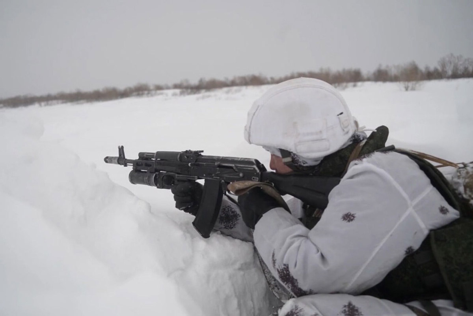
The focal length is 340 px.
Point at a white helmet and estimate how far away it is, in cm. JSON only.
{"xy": [301, 118], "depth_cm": 85.0}
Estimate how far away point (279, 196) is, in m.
0.957
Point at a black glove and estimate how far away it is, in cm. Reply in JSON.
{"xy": [255, 205], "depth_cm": 95.7}
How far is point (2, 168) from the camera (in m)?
0.929
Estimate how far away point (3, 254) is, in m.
0.786
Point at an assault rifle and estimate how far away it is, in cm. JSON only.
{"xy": [217, 178], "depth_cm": 117.1}
